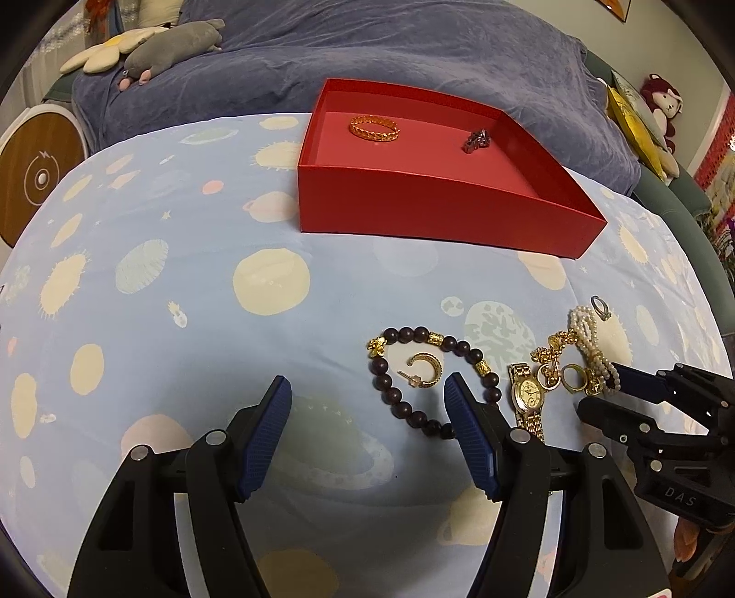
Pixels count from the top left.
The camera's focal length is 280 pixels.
- distance camera to the pale blue cloth at (193, 257) (centimeters): 15.5
- farther of the spot at pixel (412, 341) and the spot at pixel (352, 71): spot at pixel (352, 71)
- lens-to-spot at pixel (176, 385) distance (centimeters): 11.4
- distance from camera to the spot at pixel (350, 314) (centimeters): 14.9
